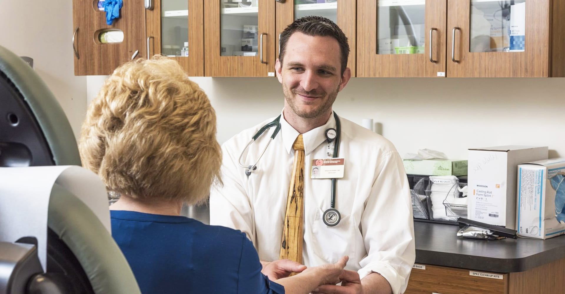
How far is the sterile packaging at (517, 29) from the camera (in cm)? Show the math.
Edges: (517, 3), (516, 51)
Real size ~ 19.2 cm
Size in pixels = sqrt((517 - 516)**2 + (51 - 3)**2) = 48 px
Focal length ~ 570 px
Distance from the camera = focal length * real size / size in pixels = 570 * 19.2 / 48 = 228.0 cm
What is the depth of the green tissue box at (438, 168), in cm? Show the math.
Edges: (404, 167), (467, 168)
Real size ~ 28.9 cm
Size in pixels = sqrt((467 - 404)**2 + (168 - 167)**2) = 63 px
Distance from the camera = focal length * real size / size in pixels = 570 * 28.9 / 63 = 261.5 cm
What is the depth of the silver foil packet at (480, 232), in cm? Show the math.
Edges: (456, 233), (504, 237)
Real size ~ 19.1 cm
Size in pixels = sqrt((504 - 456)**2 + (237 - 233)**2) = 48 px
Distance from the camera = focal length * real size / size in pixels = 570 * 19.1 / 48 = 226.8 cm
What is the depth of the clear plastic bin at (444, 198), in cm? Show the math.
Edges: (446, 176), (446, 221)
Real size ~ 20.0 cm
Size in pixels = 221 - 176 = 45 px
Distance from the camera = focal length * real size / size in pixels = 570 * 20.0 / 45 = 253.3 cm
